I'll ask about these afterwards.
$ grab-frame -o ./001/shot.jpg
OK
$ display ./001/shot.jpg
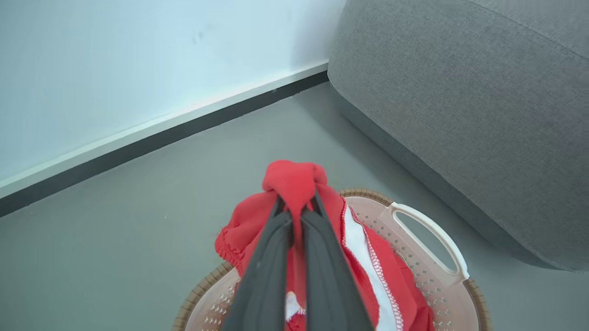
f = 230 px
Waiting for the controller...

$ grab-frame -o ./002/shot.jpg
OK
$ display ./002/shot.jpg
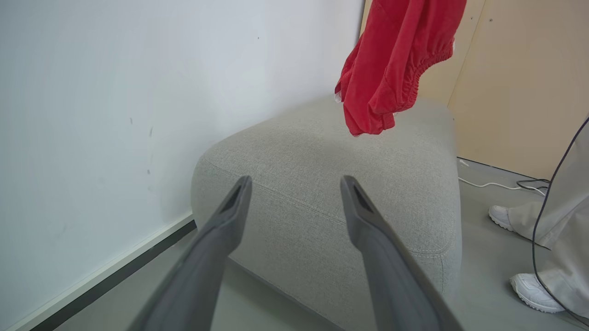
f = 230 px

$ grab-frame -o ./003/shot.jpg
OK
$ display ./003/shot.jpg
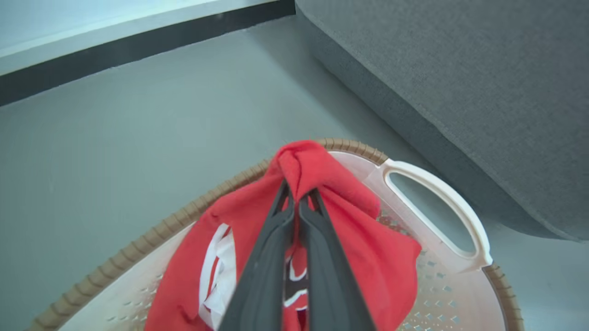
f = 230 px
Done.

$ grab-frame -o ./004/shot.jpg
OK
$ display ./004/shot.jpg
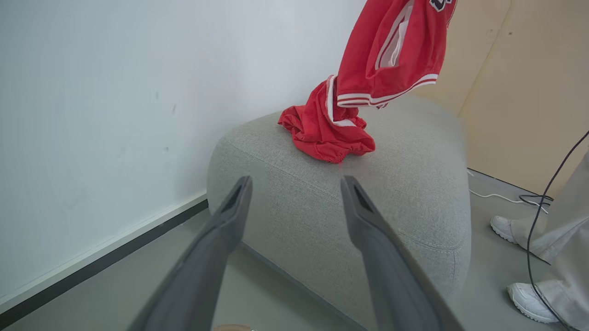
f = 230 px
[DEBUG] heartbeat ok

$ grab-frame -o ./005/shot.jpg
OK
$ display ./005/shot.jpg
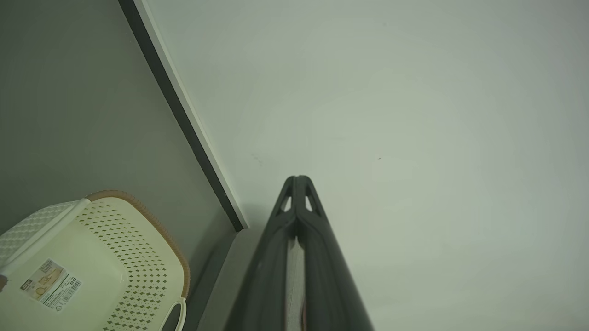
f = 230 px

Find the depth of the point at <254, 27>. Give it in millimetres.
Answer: 492
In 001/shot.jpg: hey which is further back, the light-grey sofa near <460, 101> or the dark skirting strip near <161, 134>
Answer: dark skirting strip
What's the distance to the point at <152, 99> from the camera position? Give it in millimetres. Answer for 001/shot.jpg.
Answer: 392
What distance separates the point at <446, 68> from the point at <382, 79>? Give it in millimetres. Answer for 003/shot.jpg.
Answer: 79
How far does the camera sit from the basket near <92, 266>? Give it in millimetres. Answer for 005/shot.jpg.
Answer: 407
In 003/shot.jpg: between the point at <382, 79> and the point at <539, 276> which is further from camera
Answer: point at <539, 276>
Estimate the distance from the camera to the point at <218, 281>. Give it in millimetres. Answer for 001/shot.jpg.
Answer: 224
